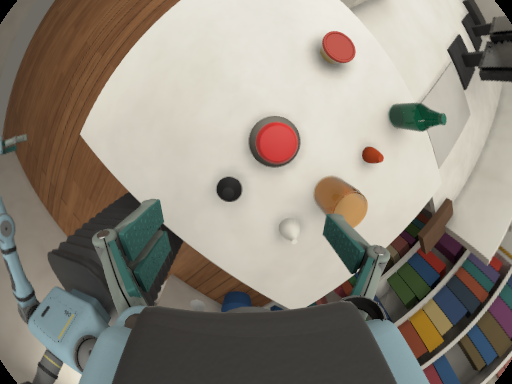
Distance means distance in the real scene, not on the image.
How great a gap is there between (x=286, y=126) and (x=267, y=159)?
77 mm

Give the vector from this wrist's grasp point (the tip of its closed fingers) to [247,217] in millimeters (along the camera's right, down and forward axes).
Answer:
(-14, 39, 333)

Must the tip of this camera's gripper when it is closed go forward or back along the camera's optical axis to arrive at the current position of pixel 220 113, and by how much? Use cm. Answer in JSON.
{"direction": "forward", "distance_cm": 24.4}

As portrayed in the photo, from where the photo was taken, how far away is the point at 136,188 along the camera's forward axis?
0.423 meters

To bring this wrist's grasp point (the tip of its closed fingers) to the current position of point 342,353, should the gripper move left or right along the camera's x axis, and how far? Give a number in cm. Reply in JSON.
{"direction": "right", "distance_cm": 1.7}

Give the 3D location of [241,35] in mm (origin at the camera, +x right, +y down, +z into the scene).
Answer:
(-33, -353, 310)

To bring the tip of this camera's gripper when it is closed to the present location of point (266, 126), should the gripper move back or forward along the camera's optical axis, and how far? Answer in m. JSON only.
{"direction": "forward", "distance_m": 0.217}

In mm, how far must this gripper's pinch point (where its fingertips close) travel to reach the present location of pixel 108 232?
89

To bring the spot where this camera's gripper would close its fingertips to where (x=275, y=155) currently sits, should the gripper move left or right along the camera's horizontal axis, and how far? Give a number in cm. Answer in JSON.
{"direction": "right", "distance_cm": 4.7}

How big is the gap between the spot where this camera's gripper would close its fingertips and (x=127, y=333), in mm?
105

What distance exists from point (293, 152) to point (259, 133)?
0.078m

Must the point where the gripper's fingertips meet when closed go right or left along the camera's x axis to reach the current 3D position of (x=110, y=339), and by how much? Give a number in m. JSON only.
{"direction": "left", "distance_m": 0.027}

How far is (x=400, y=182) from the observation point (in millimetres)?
451

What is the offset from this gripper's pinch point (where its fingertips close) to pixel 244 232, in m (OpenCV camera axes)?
(-0.022, 0.082, 0.348)

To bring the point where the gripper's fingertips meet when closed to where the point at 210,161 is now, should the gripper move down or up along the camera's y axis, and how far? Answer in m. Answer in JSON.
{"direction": "up", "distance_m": 0.095}

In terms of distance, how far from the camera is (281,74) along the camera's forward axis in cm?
34.8

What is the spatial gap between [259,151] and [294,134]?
7.9 centimetres

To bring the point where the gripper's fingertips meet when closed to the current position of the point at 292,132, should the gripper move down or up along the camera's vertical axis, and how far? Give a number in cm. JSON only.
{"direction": "up", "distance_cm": 14.3}

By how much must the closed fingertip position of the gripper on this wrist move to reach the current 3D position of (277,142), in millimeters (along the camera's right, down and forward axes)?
(50, -122, 221)

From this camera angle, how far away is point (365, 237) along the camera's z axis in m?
0.511
